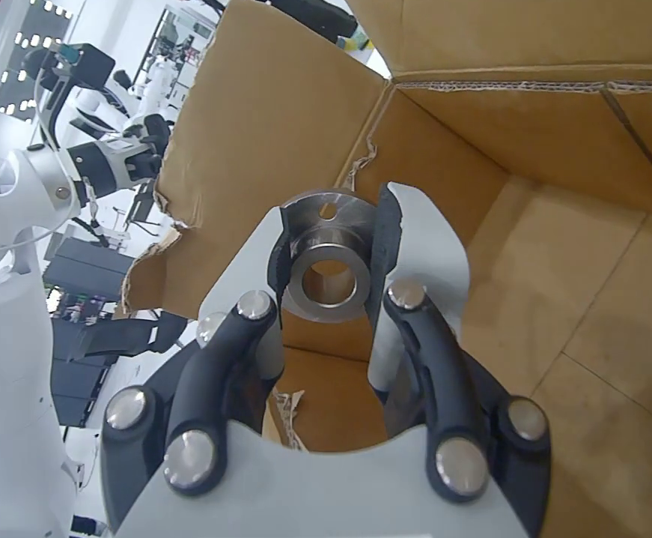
Could you estimate how much farther pixel <45, 15> is from the camera than pixel <619, 76>? Roughly is fine. Tell me briefly. From the camera, pixel <45, 15> is more distant than pixel <619, 76> by 5000 mm.
Less than 310 mm from the camera: is that where pixel <590, 400> is? Yes.
How far off is pixel <307, 34> from whoever took this picture? Roughly is fine. Tell me briefly. Seen from the camera, pixel <307, 34> lies at a depth of 217 mm.
what depth is pixel <333, 364> at
Roughly is fine. Tell me briefly. Pixel <333, 364> lies at roughly 325 mm from the camera.
Need depth of pixel <146, 20> from the camera. Roughly is fine. Tell me briefly. Looking through the camera, pixel <146, 20> is about 5793 mm away.
